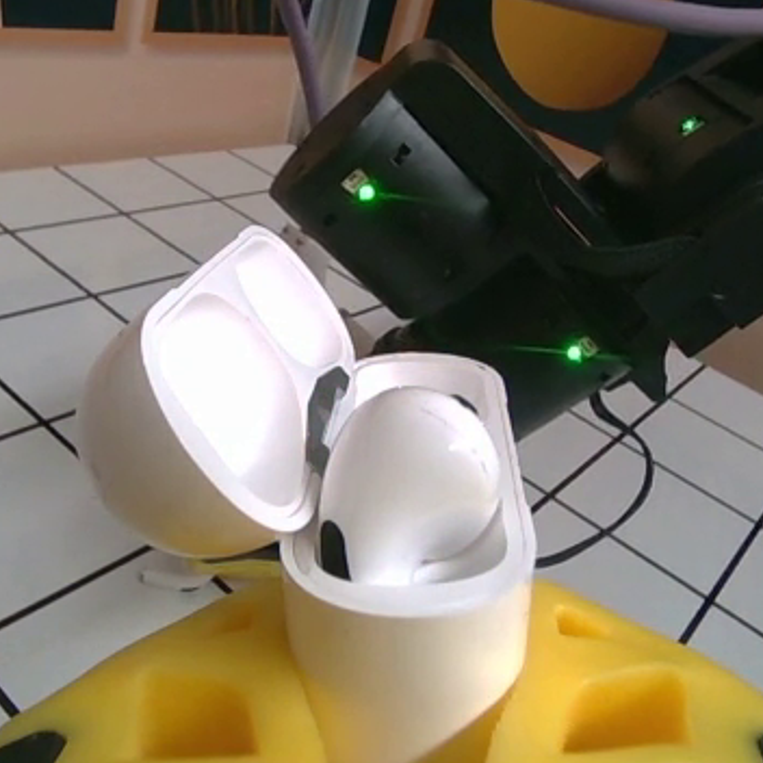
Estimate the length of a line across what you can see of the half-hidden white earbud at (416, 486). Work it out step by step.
True span ≈ 1.4 cm
Edge pixels: (321, 486), (495, 486)
Apparent span = 495 − 321 = 174 px
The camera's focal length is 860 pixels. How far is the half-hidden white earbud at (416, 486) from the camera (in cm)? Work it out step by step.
Distance = focal length × true span / apparent span = 860 × 1.4 / 174 = 6.9 cm
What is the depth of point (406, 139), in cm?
23.8
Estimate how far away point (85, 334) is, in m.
0.519
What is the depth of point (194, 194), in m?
0.755
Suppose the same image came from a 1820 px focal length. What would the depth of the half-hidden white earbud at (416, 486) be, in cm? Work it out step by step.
Distance = focal length × true span / apparent span = 1820 × 1.4 / 174 = 14.6 cm
